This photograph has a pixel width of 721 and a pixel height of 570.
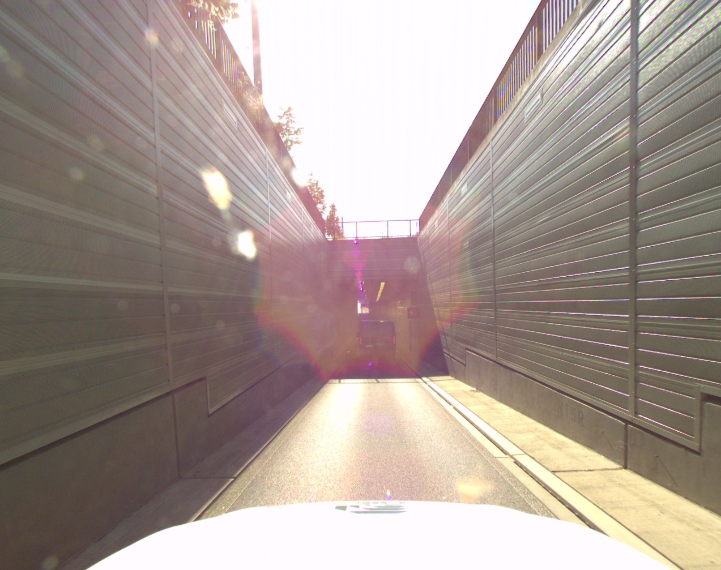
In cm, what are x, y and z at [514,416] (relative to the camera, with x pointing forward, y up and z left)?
(740, -229, -270)

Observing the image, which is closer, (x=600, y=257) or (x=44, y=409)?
(x=44, y=409)

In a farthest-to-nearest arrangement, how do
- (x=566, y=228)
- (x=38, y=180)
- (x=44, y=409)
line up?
(x=566, y=228)
(x=38, y=180)
(x=44, y=409)

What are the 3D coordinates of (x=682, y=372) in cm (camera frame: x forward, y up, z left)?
(373, -77, -283)

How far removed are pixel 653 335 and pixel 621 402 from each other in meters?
0.92

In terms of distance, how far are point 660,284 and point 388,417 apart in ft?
16.6

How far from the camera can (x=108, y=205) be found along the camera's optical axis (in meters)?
3.72

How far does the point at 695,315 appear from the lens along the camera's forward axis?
3.61 metres

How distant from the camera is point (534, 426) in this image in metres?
6.61

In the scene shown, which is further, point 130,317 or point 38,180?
point 130,317

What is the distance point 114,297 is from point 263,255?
5.44 metres

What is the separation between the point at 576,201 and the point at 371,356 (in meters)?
18.7

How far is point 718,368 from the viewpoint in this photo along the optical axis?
11.0 feet

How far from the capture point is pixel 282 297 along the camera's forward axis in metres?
10.9

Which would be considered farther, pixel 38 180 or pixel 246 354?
pixel 246 354

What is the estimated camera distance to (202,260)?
564 cm

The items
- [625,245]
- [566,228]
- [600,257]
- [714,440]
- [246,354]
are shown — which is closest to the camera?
[714,440]

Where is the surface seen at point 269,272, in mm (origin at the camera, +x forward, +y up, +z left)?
(9407, 233, 1959)

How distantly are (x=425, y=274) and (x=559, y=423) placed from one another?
14922mm

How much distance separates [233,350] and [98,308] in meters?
3.29

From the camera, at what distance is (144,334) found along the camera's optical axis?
409 centimetres

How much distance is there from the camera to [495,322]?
9.38m

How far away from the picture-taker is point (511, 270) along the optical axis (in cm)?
833
